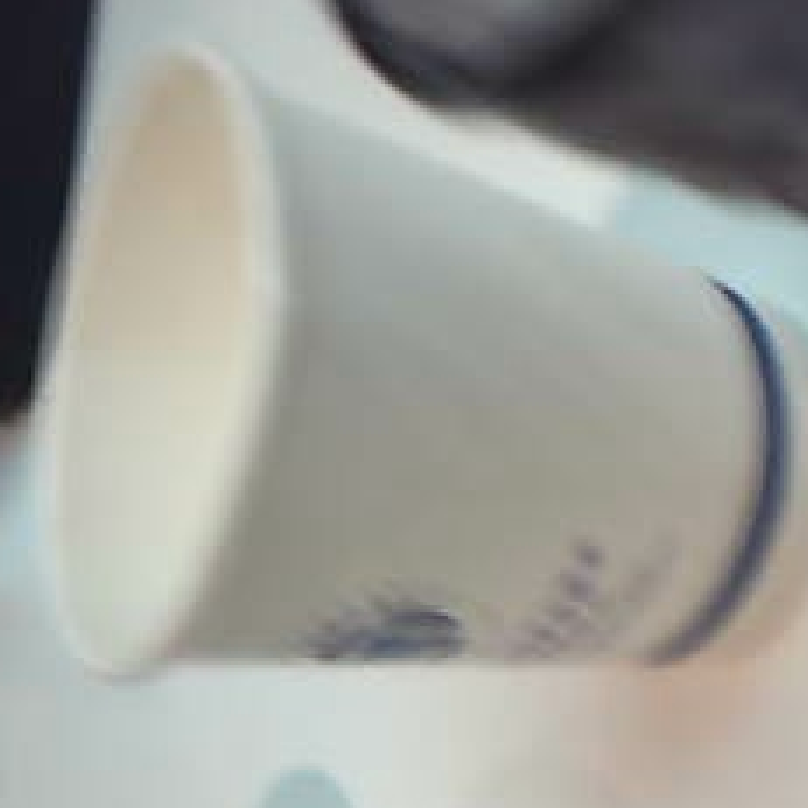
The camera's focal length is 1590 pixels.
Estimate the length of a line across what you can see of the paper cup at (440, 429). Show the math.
Actual span ≈ 5.7 cm
Opposite edges: (435, 164), (445, 654)
Apparent span = √((445 − 435)² + (654 − 164)²) = 490 px
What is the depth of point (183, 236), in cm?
20.9
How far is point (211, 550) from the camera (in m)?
0.16
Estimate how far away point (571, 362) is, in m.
0.18
